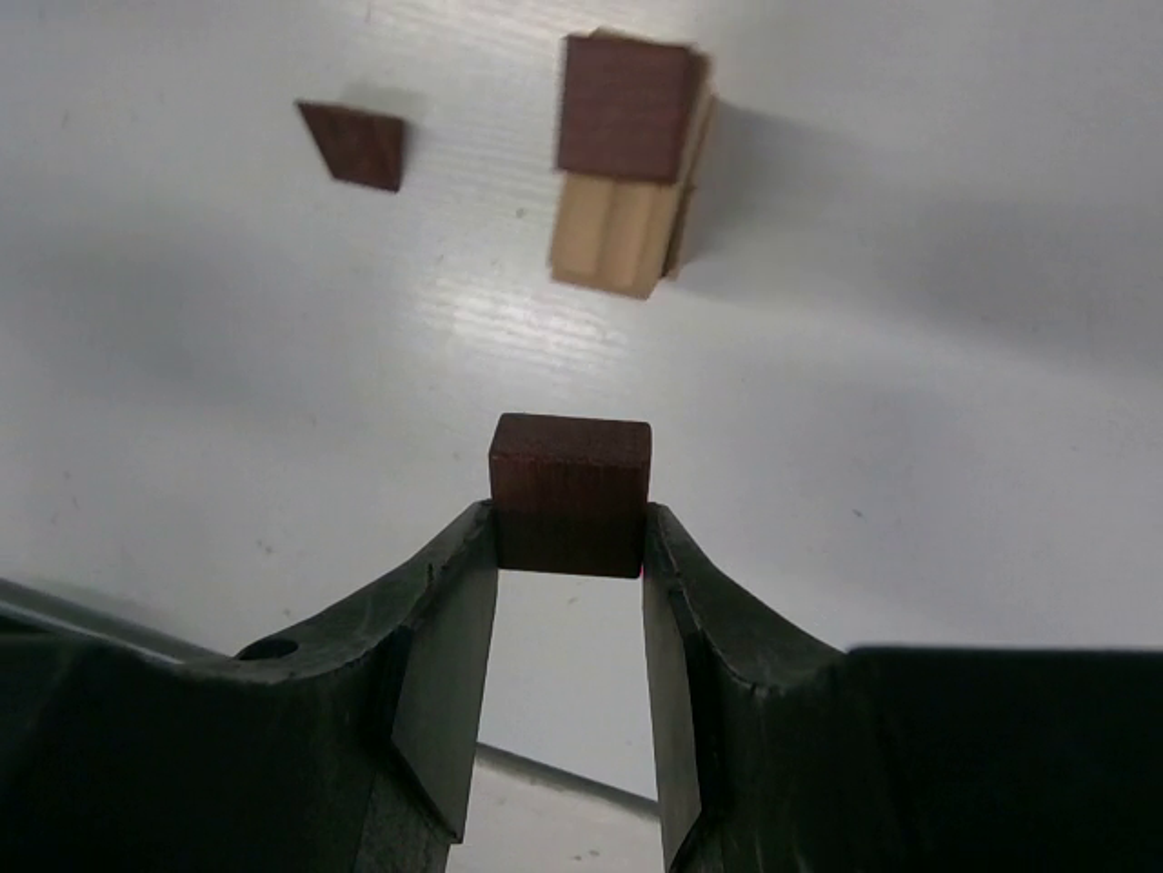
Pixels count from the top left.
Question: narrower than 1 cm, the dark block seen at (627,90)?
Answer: Nope

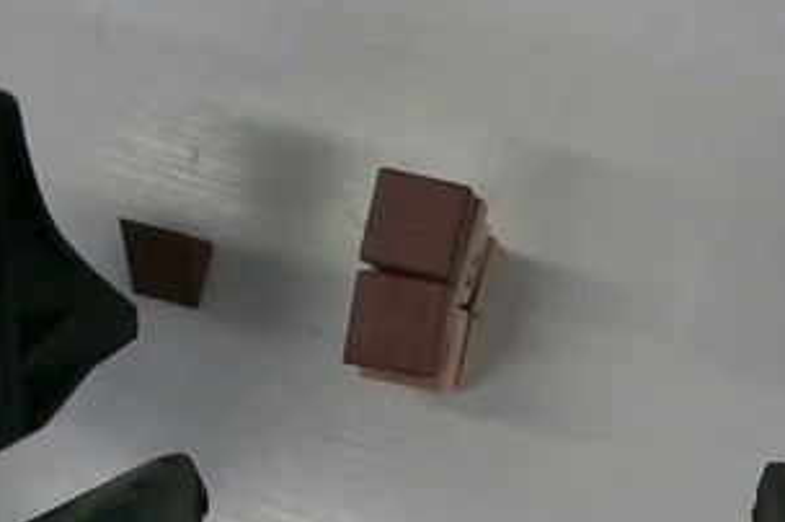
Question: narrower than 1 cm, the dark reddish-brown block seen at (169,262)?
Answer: Nope

